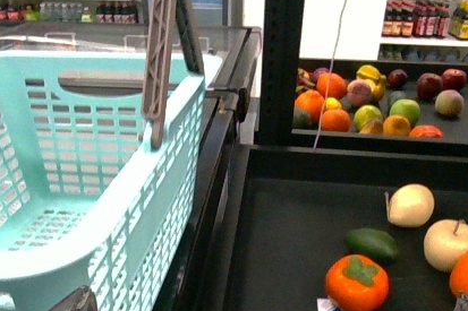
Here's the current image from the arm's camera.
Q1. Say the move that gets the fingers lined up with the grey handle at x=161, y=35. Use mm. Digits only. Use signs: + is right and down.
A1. (-49, -27)

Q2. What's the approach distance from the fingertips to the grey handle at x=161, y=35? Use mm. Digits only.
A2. 193

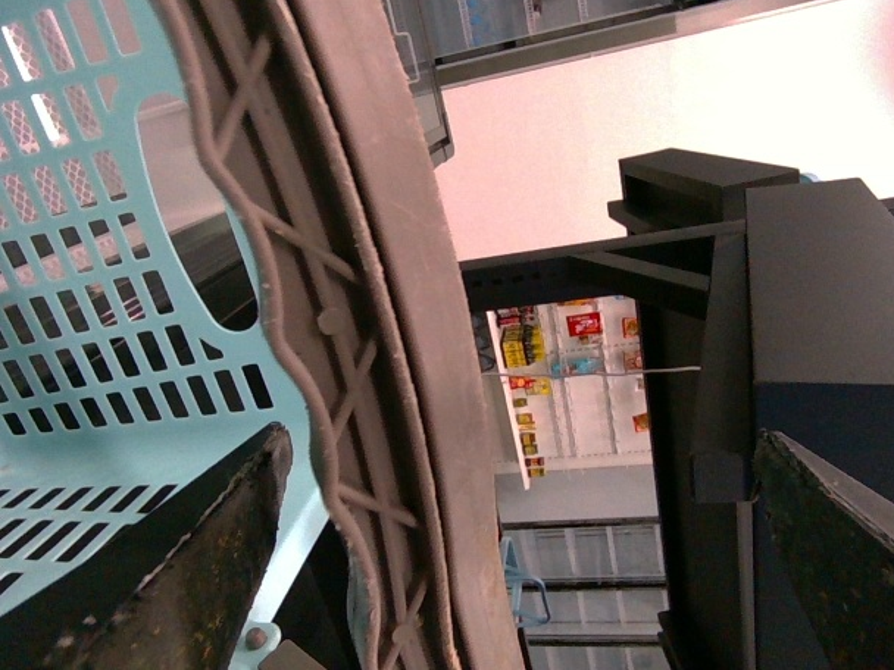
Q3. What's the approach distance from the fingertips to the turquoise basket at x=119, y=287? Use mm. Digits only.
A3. 170

